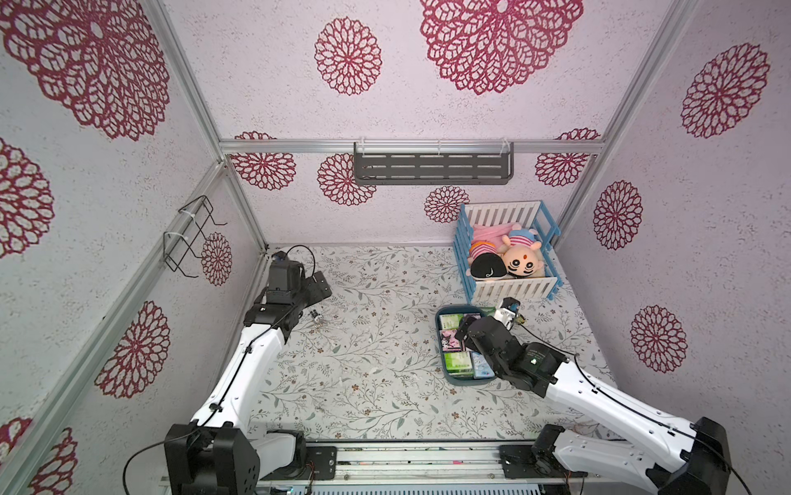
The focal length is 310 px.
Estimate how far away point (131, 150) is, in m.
0.66
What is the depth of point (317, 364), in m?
0.93
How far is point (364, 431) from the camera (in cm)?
80.9
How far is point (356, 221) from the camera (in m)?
1.20
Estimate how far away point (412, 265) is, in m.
1.18
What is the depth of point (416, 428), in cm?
81.2
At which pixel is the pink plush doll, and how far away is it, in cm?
(485, 264), 103.0 cm
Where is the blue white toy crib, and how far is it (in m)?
(471, 214), 1.098 m
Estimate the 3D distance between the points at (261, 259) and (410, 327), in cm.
69.4
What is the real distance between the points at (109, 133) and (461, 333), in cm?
83.9
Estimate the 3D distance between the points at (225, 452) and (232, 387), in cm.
8.9
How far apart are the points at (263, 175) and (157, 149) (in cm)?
33.9
